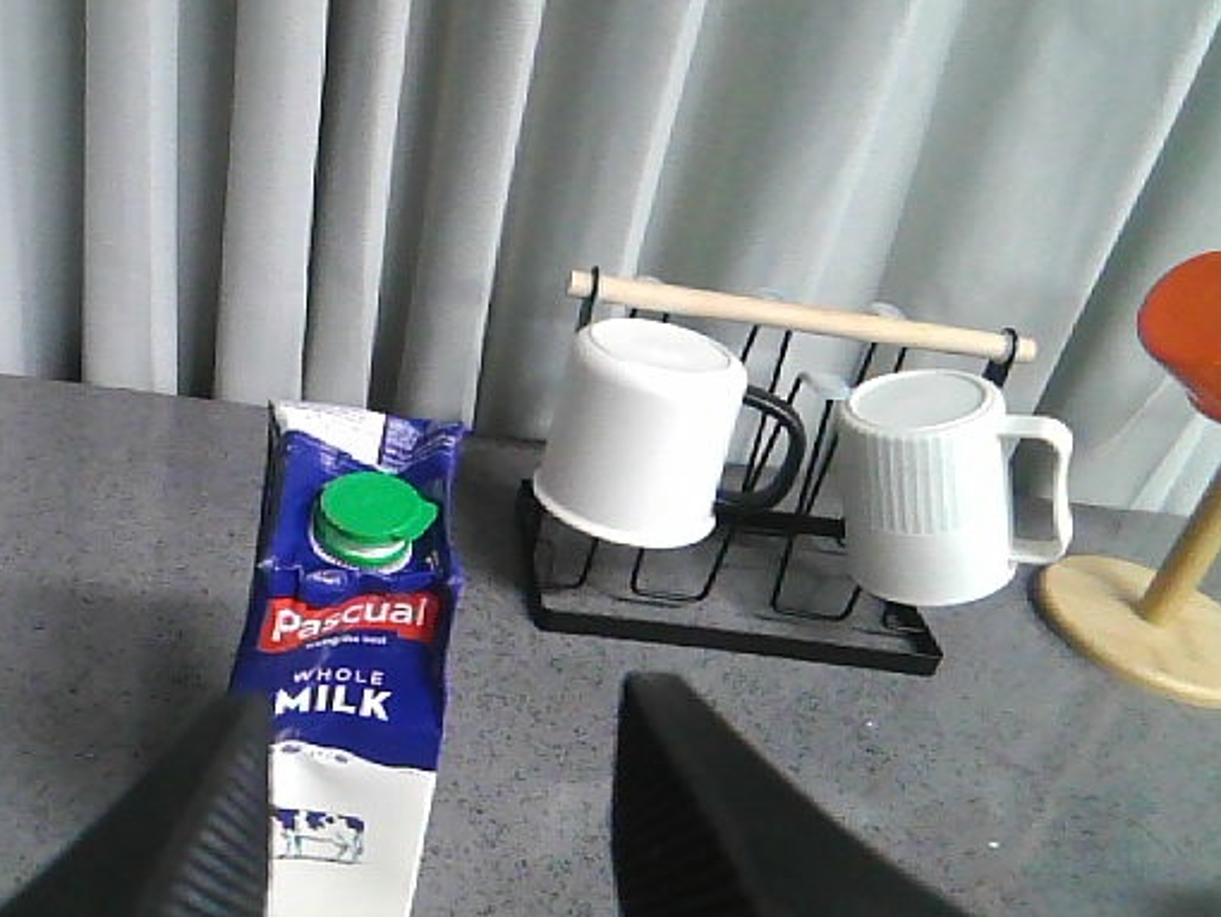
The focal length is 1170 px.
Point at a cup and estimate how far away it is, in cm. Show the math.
Pixel: (920, 460)
Edges: (954, 372), (954, 604)
Size in pixels = 604 - 372 = 232 px
Real size ≈ 11.8 cm
Depth = focal length × real size / size in pixels = 1170 × 11.8 / 232 = 59.5 cm
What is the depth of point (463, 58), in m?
0.690
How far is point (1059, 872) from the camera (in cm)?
54.8
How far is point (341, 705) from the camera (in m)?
0.376
